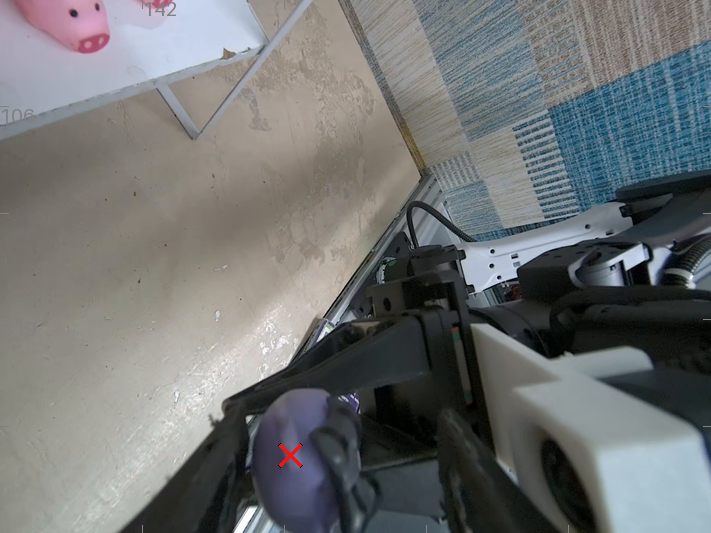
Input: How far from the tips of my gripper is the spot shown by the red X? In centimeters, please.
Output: 1.9
